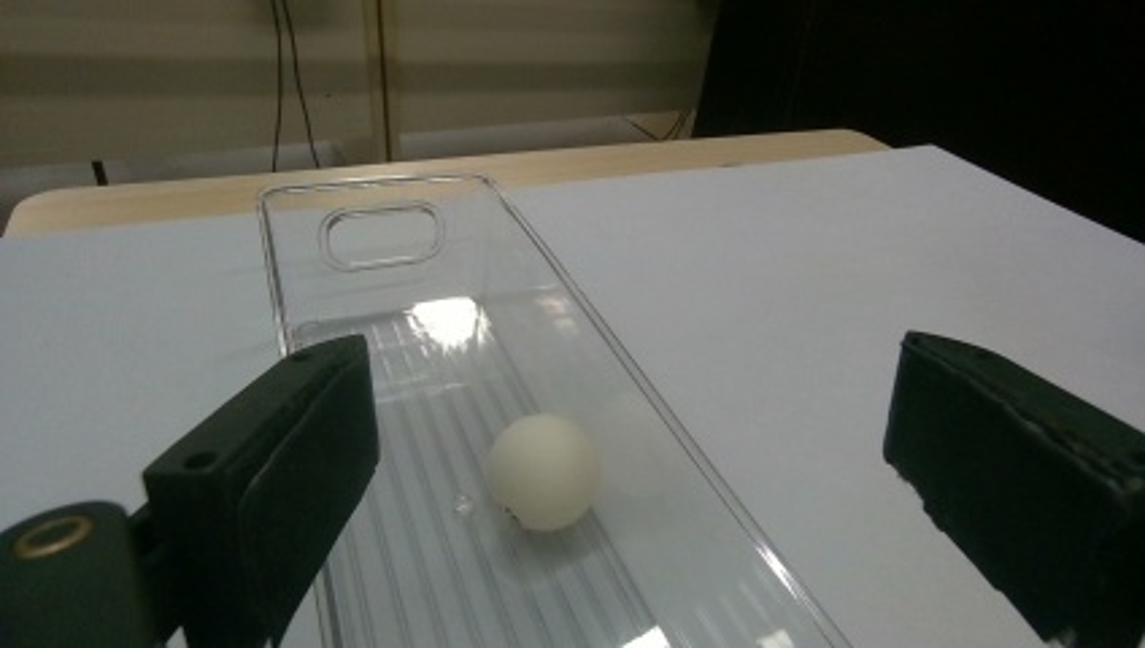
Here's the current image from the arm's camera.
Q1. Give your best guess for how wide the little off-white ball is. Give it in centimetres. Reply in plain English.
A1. The little off-white ball: about 4.0 cm.

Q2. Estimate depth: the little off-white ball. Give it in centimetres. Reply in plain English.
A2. That's 20.1 cm.

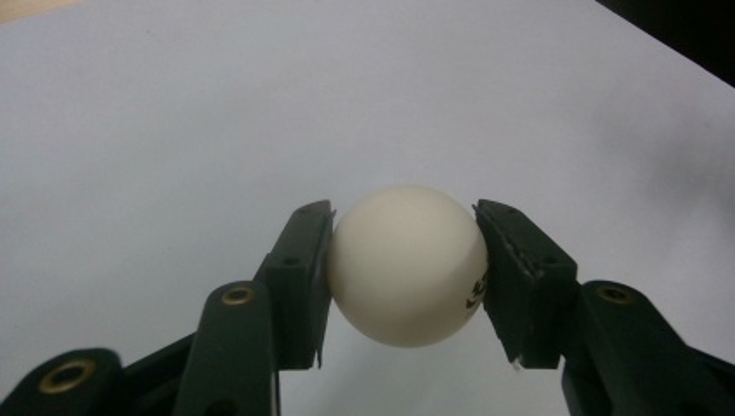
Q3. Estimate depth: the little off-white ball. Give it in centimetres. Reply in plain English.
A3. That's 7.2 cm.

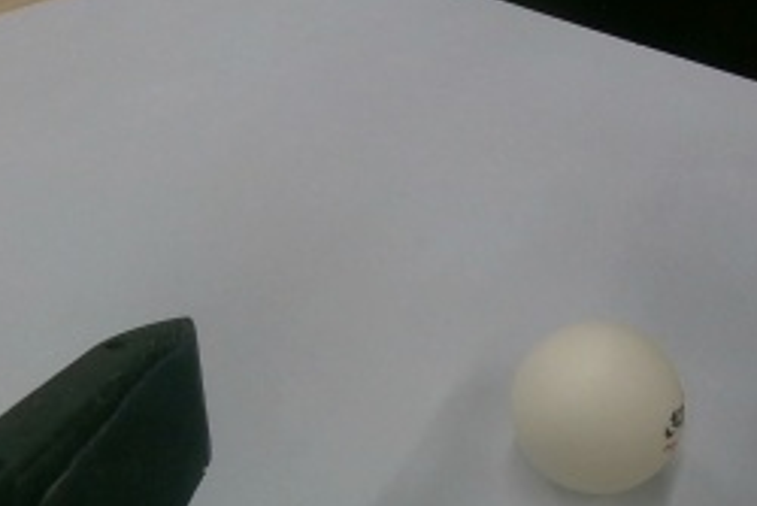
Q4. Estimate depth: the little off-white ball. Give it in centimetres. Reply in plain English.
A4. That's 14.1 cm.

